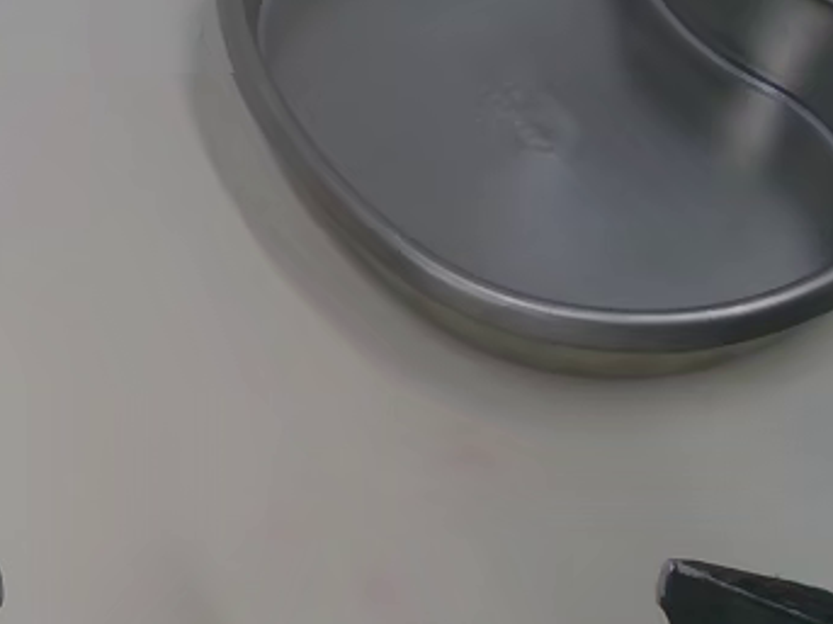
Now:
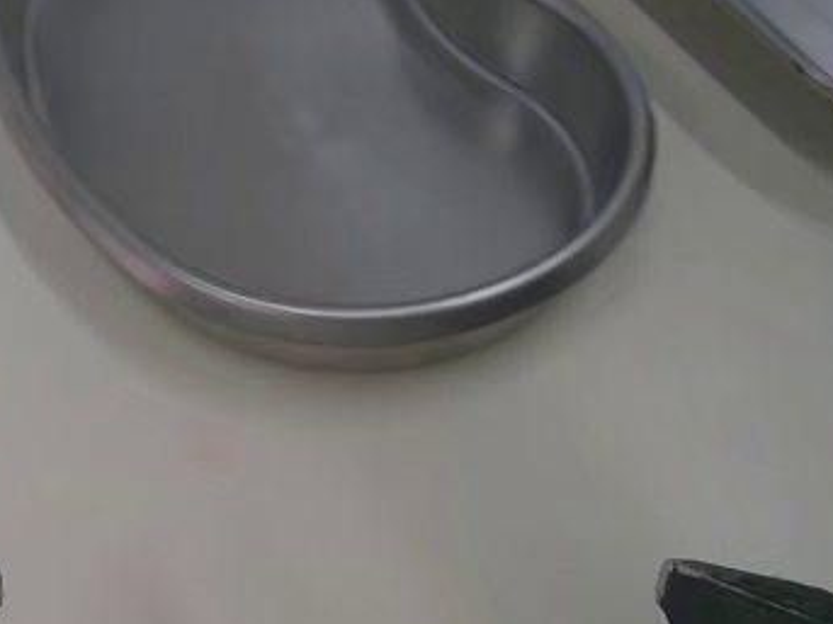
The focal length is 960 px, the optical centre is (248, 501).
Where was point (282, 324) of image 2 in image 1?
[542, 336]
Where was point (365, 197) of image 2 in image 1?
[607, 209]
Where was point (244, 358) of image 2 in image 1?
[483, 368]
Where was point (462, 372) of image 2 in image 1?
[713, 395]
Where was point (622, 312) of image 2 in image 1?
out of view
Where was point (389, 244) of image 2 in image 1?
[633, 258]
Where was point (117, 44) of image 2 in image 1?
[348, 44]
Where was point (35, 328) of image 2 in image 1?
[270, 327]
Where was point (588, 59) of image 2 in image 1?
out of view
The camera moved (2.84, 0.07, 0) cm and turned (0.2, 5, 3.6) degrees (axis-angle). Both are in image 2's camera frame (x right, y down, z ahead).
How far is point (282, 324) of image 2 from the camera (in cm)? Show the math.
Match in image 1: (542, 336)
Lens distortion: small
Without the rotation = (542, 336) rotated by (-0.2, -5, -3.6) degrees = (442, 328)
Shift in x = 442 - 282 = 160 px
Pixels from centre = 442 - 248 = 194 px
Depth = (focal length × move right - pixels from centre × move ahead) / shift = (960 × 2.84 - 194 × 0) / 160 = (2726.4 - 0) / 160 = 2726.4 / 160 = 17.0 cm
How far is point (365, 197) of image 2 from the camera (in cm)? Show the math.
Match in image 1: (607, 209)
Lens distortion: small
Without the rotation = (607, 209) rotated by (-0.2, -5, -3.6) degrees = (496, 202)
Shift in x = 496 - 365 = 131 px
Pixels from centre = 496 - 248 = 248 px
Depth = (focal length × move right - pixels from centre × move ahead) / shift = (960 × 2.84 - 248 × 0) / 131 = (2726.4 - 0) / 131 = 2726.4 / 131 = 20.8 cm
